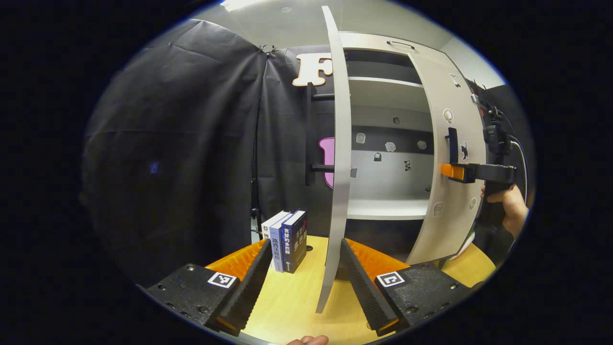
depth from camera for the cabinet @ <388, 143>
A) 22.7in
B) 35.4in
A
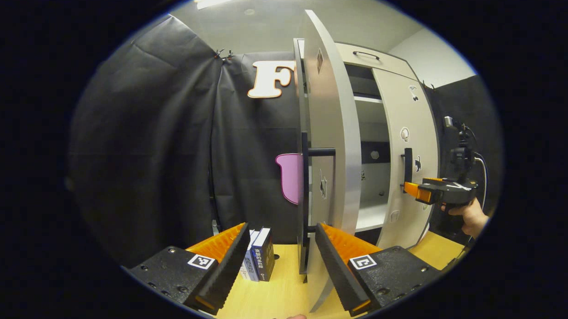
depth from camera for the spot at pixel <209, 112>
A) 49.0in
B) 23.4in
B
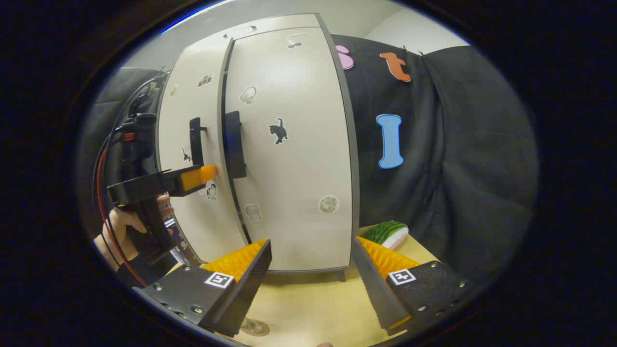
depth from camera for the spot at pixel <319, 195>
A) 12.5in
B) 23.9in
A
